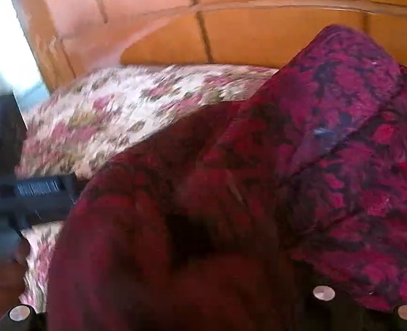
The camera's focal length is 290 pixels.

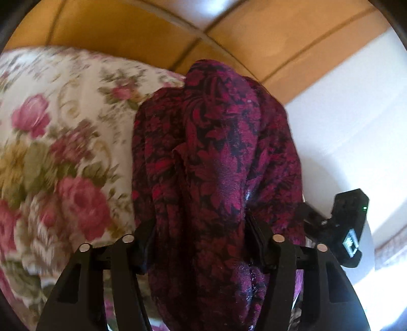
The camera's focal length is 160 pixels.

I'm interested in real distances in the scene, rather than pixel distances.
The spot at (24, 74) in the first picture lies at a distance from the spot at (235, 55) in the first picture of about 223.3 cm.
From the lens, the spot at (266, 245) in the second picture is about 7.5 cm away.
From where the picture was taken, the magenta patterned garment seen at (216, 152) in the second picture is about 8.9 cm away.
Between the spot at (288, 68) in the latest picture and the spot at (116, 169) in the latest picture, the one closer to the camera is the spot at (116, 169) in the latest picture.
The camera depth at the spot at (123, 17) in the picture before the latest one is 78.1 cm.
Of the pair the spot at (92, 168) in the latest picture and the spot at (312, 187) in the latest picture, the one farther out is the spot at (312, 187) in the latest picture.
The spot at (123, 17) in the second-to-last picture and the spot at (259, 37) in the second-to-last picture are 44.0 cm apart.
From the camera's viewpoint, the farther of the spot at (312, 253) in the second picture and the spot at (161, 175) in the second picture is the spot at (161, 175) in the second picture.
